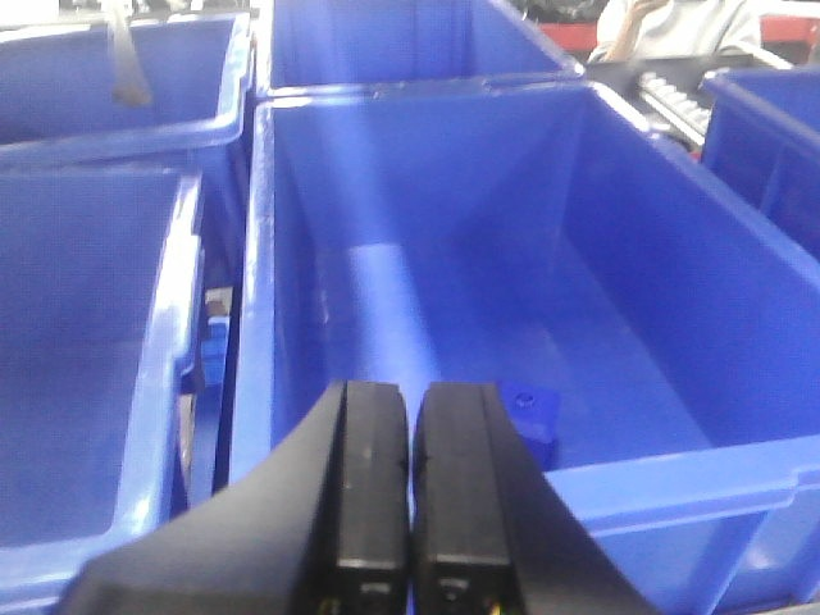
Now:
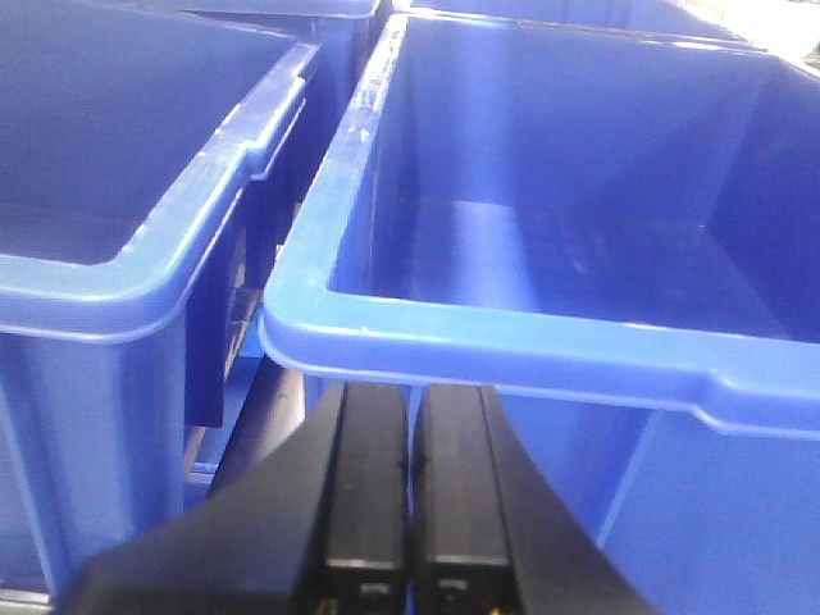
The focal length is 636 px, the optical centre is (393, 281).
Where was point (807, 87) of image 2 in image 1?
[615, 121]
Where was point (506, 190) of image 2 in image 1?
[391, 232]
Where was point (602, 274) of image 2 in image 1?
[483, 300]
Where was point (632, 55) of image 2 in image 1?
[473, 106]
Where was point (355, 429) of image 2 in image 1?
on the gripper
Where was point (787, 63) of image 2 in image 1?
[598, 95]
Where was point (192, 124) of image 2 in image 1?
[98, 257]
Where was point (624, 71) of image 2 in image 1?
[469, 119]
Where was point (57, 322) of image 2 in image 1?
hidden
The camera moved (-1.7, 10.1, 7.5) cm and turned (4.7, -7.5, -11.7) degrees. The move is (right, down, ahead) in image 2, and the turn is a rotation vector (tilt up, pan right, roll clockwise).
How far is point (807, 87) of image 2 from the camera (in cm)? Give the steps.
Match in image 1: (615, 121)
Lens distortion: small
Without the rotation = (615, 121) rotated by (-4.7, 7.5, 11.7) degrees = (733, 226)
Shift in y = 226 - 87 = 139 px
Pixels from centre = 226 - 281 = -55 px
Depth = (focal length * move down - pixels from centre * move ahead) / shift = (636 * 10.1 - (-55) * 7.5) / 139 = (6423.6 - (-412.5)) / 139 = 6836.1 / 139 = 49.2 cm
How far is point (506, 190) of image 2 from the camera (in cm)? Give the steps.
Match in image 1: (391, 232)
Lens distortion: small
Without the rotation = (391, 232) rotated by (-4.7, 7.5, 11.7) degrees = (479, 293)
Shift in y = 293 - 190 = 103 px
Pixels from centre = 293 - 281 = 12 px
Depth = (focal length * move down - pixels from centre * move ahead) / shift = (636 * 10.1 - 12 * 7.5) / 103 = (6423.6 - 90) / 103 = 6333.6 / 103 = 61.5 cm
